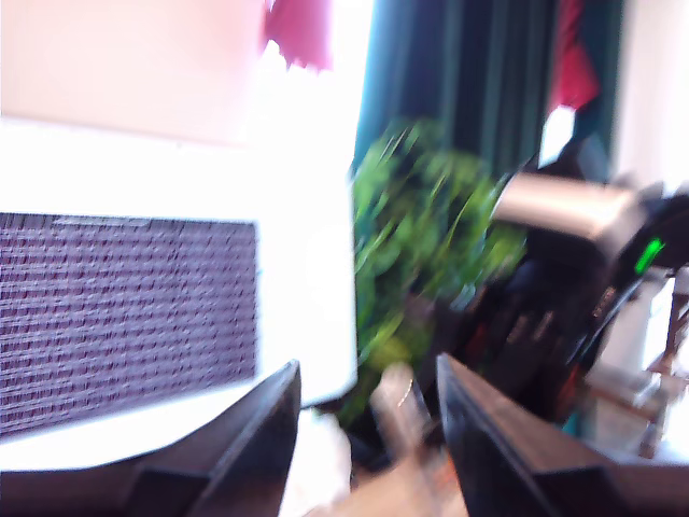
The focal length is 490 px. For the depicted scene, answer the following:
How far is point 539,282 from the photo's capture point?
311mm

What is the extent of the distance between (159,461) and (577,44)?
212.9 centimetres

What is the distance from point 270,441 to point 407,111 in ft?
3.116

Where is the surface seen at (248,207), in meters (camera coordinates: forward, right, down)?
(0.584, -0.130, -0.073)

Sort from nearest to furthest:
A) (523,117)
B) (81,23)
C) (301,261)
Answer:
1. (81,23)
2. (301,261)
3. (523,117)

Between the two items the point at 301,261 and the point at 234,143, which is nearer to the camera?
the point at 234,143

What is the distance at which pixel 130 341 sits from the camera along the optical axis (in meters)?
0.490

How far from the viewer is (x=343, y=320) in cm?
69.9

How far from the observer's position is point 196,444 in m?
0.088

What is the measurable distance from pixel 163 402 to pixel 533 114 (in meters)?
1.196

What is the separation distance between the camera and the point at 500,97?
120.5 centimetres

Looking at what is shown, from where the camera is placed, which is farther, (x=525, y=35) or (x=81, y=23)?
(x=525, y=35)

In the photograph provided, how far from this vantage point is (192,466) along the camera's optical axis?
0.262 ft

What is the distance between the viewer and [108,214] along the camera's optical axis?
474mm

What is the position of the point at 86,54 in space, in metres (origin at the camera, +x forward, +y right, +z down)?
(0.506, -0.279, -0.222)

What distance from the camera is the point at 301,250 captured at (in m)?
0.641

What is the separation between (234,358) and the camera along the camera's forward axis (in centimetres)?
57.4

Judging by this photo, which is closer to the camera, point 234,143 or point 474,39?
point 234,143

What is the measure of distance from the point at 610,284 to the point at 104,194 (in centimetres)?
44.3

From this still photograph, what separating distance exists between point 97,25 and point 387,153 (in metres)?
0.488

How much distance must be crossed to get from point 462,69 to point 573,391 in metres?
0.977

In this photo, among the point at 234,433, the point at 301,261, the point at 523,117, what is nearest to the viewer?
the point at 234,433

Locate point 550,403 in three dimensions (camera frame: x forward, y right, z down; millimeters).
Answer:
(270, 107, 75)
